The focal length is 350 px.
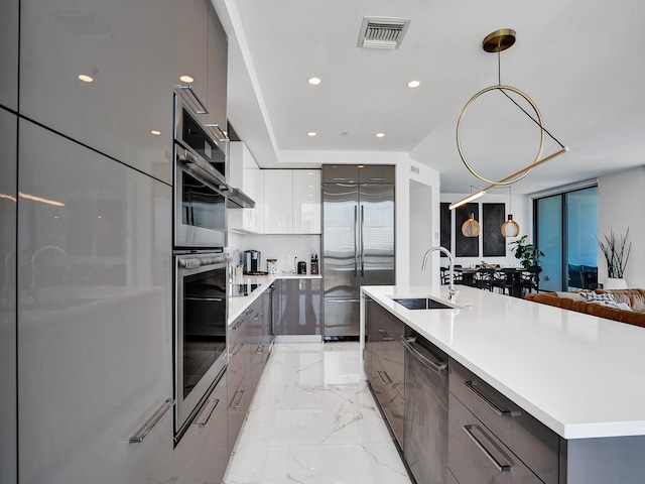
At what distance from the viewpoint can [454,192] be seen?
925 cm

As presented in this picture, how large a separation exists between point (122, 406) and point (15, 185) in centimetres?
55

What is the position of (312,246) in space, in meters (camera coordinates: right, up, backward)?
(-0.15, -0.07, -5.38)

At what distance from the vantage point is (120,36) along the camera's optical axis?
79 centimetres

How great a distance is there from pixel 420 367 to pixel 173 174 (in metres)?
1.39

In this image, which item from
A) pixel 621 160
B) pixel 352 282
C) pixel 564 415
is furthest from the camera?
pixel 621 160

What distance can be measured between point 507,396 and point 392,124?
10.6 ft

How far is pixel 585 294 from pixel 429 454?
11.1ft

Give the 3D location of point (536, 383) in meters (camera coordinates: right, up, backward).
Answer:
(0.60, -0.40, -0.98)

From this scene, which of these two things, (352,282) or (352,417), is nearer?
(352,417)

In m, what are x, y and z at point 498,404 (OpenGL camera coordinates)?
(0.52, -0.48, -1.04)

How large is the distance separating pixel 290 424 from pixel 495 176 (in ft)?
21.7

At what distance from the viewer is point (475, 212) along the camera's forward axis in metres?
9.36

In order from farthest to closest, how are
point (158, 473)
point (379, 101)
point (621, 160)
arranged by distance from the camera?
point (621, 160), point (379, 101), point (158, 473)

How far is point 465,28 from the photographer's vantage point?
81.0 inches

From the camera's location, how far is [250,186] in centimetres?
407

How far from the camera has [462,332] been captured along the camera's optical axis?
5.21 ft

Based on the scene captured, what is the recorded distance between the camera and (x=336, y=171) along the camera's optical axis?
4844 millimetres

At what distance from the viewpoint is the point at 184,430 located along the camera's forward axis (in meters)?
1.23

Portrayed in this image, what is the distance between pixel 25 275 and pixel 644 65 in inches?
162

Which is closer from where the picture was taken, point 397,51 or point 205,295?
point 205,295

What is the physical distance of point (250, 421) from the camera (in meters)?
2.59
